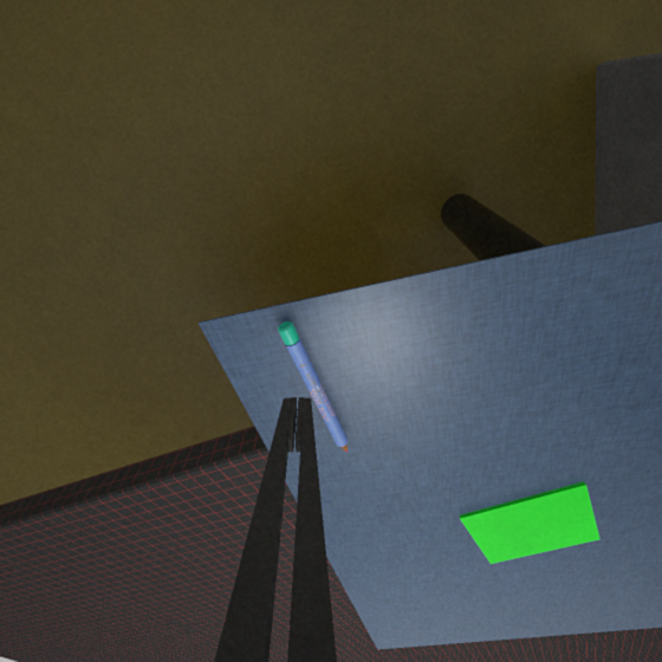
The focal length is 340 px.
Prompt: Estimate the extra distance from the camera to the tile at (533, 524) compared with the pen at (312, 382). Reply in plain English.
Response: About 104mm further away.

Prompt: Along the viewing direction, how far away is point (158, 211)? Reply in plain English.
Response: Close to 885mm.

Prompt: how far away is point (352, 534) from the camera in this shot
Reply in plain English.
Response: About 318mm from the camera.

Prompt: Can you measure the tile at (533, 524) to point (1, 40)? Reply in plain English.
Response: ~1219mm

